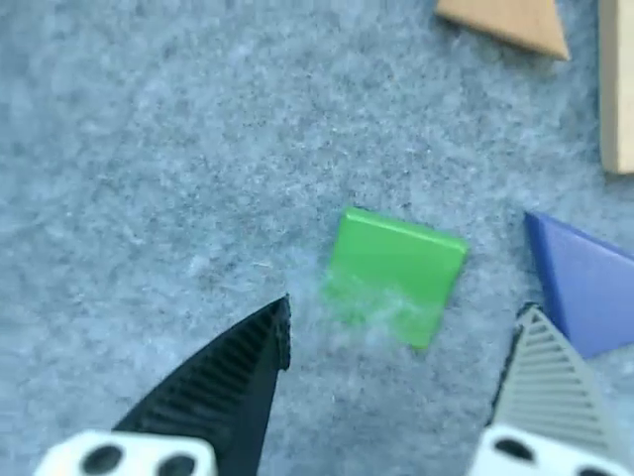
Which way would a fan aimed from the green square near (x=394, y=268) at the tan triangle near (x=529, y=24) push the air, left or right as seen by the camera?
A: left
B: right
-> B
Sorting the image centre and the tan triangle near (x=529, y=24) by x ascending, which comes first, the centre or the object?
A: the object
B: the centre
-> B
